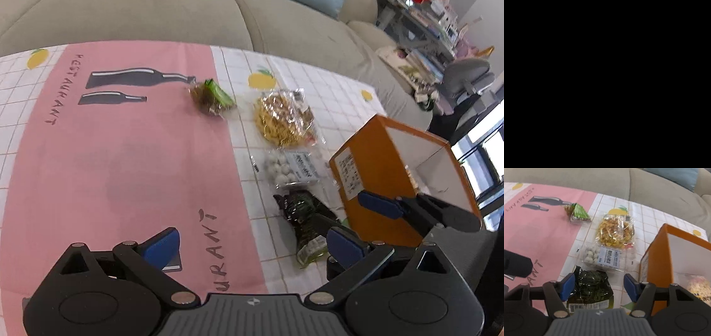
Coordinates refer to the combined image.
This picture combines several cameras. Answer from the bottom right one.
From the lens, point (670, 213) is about 50 centimetres away.
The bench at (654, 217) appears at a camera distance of 43 centimetres.
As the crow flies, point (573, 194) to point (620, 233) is 26 centimetres.
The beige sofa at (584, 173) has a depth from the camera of 57 centimetres.
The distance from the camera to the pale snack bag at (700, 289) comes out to 23 centimetres.
